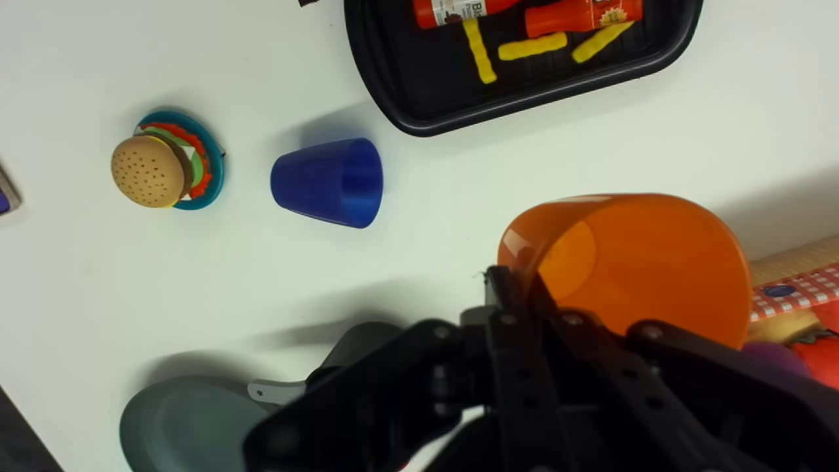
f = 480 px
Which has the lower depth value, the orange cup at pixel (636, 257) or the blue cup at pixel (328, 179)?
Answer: Closer: the orange cup
